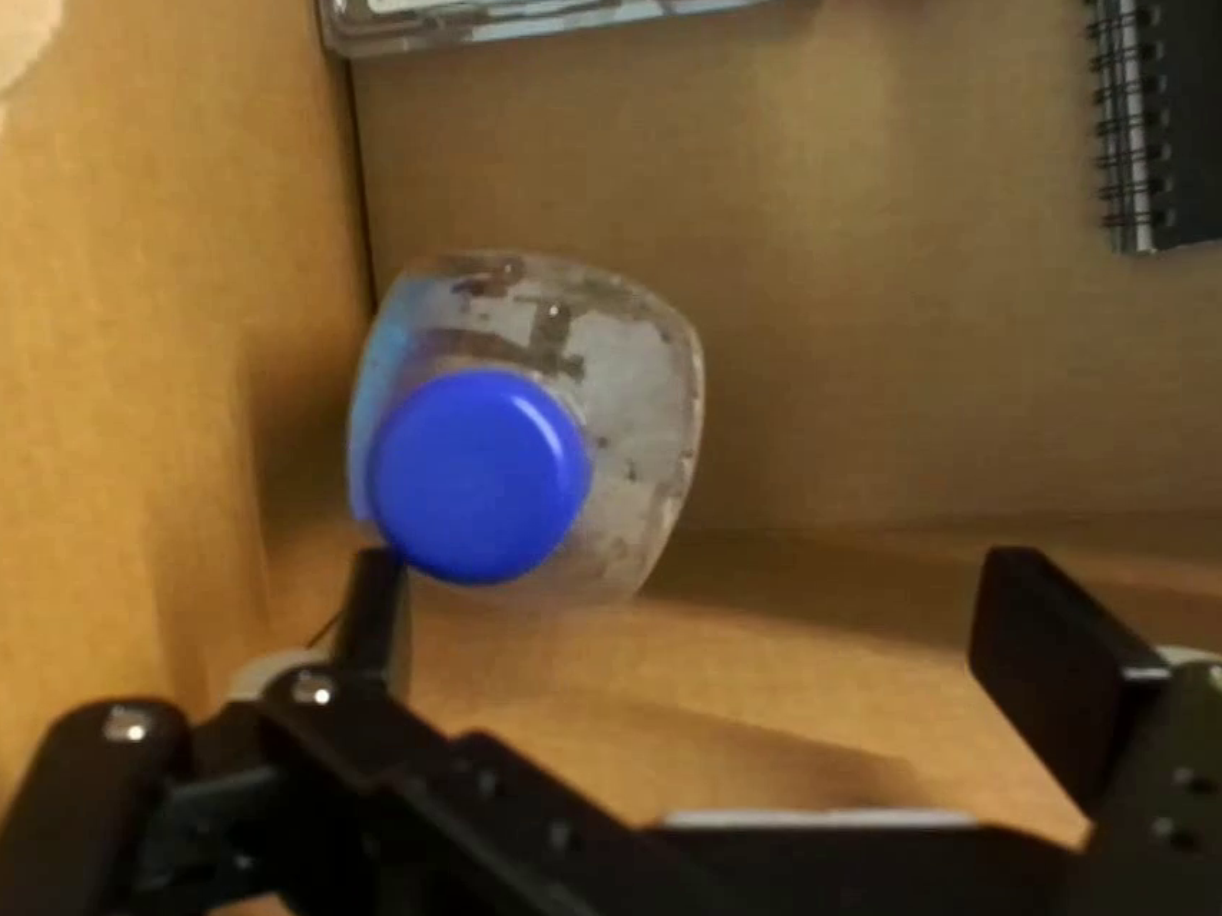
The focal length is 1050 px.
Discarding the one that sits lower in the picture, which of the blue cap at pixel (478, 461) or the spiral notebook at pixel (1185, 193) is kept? the spiral notebook
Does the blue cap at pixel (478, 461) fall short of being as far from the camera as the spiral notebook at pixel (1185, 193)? yes
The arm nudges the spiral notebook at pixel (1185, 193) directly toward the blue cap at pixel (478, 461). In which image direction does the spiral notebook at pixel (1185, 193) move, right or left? left
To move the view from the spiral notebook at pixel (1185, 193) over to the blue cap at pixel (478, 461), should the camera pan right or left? left
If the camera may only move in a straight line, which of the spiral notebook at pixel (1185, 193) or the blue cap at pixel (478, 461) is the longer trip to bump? the spiral notebook
